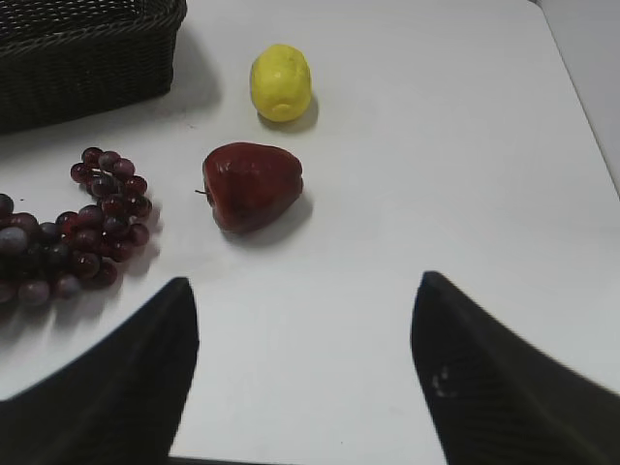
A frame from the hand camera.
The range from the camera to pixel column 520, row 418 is 6 centimetres.
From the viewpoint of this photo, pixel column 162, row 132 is 46 centimetres away.
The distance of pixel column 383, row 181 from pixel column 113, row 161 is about 23 centimetres.
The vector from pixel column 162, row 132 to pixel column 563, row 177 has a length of 37 centimetres.
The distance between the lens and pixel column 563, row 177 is 43 centimetres.
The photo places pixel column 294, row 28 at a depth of 56 centimetres.
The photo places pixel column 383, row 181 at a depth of 43 centimetres.
